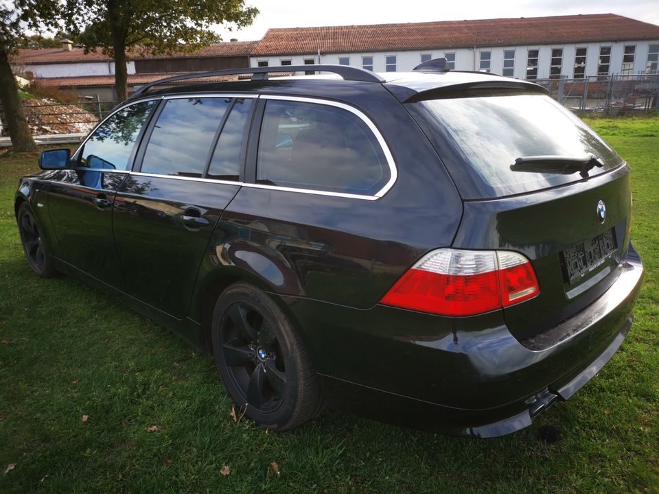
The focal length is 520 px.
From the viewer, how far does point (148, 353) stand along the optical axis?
3.50m

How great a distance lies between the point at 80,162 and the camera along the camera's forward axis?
4062 mm

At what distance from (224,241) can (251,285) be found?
271 millimetres

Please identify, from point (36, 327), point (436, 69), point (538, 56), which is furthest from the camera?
point (538, 56)

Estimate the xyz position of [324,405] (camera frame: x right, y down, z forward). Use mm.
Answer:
(-25, 762, 2473)

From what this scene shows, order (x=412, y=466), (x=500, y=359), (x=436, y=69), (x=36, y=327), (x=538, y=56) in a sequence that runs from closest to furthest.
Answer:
1. (x=500, y=359)
2. (x=412, y=466)
3. (x=436, y=69)
4. (x=36, y=327)
5. (x=538, y=56)

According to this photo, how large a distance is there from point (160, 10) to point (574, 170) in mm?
16798

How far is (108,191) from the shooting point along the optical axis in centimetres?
350

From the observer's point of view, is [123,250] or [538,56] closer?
[123,250]

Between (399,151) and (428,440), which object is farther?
(428,440)

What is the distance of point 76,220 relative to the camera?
3932mm

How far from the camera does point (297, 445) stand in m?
2.54

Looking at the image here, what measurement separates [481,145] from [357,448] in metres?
1.54

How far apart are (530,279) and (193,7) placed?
1713cm

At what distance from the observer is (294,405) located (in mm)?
2428

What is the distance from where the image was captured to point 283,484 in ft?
7.59

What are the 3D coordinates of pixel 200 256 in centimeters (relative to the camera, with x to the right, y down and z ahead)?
(-68, 5, 274)

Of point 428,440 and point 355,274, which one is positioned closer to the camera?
point 355,274

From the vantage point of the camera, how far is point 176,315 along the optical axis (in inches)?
123

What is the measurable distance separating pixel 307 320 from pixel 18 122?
54.8ft

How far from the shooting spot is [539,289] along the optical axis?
2002mm

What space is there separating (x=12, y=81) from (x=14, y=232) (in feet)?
35.8

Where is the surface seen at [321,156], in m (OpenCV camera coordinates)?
(-0.04, -0.42, 2.36)
